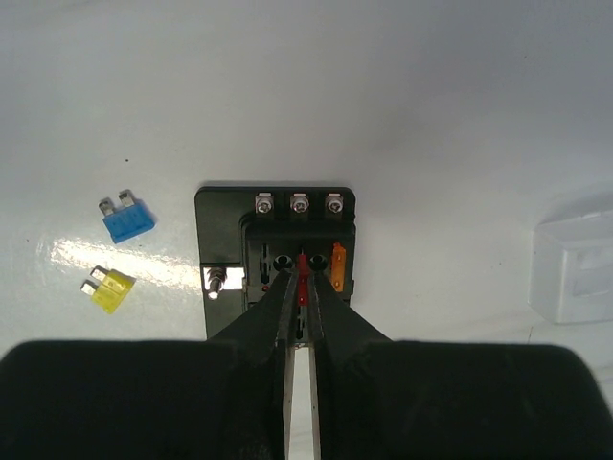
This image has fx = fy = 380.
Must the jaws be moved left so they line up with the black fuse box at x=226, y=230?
Yep
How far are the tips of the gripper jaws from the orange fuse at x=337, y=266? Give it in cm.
Roughly 2.0 centimetres
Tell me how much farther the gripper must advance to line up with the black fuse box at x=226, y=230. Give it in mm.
Roughly 27 millimetres
